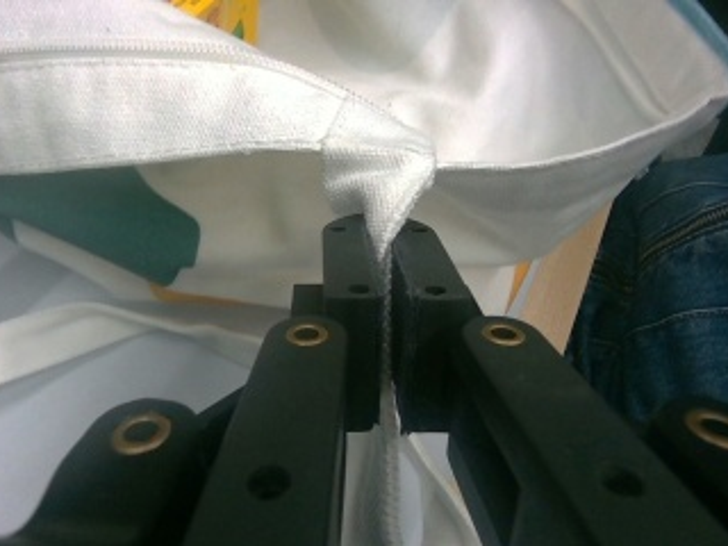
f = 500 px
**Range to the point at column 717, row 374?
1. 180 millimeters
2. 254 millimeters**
2. 254 millimeters

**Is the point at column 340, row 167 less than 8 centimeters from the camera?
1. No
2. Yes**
1. No

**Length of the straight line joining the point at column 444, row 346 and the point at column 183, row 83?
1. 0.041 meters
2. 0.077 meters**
2. 0.077 meters

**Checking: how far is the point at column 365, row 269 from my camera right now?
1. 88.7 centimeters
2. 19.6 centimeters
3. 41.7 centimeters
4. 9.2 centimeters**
4. 9.2 centimeters

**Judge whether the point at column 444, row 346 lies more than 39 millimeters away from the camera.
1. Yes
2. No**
1. Yes

